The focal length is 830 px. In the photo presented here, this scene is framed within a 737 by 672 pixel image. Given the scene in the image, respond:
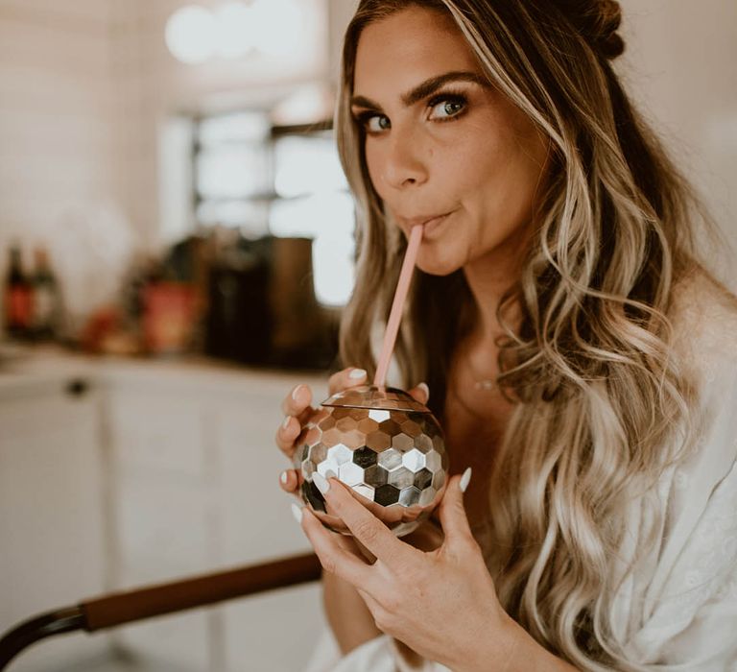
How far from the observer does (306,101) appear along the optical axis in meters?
2.95

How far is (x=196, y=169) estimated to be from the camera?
3404 millimetres

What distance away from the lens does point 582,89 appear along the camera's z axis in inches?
36.6

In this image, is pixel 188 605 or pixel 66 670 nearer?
pixel 188 605

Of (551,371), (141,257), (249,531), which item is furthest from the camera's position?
(141,257)

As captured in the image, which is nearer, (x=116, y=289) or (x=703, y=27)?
(x=703, y=27)

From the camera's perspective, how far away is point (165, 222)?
3.38 m

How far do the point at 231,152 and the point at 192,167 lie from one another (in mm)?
227

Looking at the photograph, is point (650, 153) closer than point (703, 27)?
Yes

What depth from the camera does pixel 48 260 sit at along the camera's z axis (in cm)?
286

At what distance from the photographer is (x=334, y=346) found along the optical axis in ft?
7.07

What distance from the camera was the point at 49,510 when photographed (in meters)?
2.25

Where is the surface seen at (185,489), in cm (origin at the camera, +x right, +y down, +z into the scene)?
(-49, 41, 224)

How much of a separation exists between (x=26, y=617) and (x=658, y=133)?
1.97 metres

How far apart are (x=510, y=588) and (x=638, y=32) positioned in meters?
0.87

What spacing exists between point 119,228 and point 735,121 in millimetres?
2194

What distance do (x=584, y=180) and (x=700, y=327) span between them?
22cm

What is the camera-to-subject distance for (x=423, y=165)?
931mm

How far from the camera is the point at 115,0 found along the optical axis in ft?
11.0

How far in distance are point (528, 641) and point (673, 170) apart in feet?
2.00

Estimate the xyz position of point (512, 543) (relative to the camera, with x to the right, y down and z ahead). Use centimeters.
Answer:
(18, 26, 103)

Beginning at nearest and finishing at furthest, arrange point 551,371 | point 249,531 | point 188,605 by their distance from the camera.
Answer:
point 551,371 < point 188,605 < point 249,531

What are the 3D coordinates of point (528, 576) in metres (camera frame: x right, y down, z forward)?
(0.20, 0.29, 1.01)
